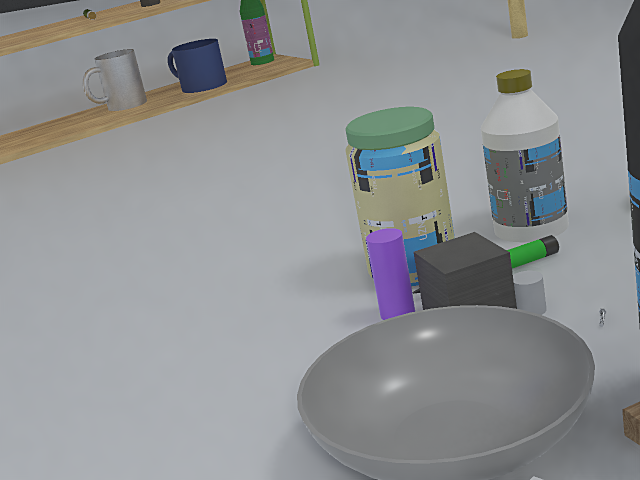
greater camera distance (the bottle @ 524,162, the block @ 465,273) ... The bottle
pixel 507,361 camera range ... 66.3 cm
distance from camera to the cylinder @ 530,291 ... 74.2 cm
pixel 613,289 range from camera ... 76.7 cm
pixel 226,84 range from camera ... 172.2 cm
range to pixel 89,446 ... 69.7 cm
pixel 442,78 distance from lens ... 150.7 cm
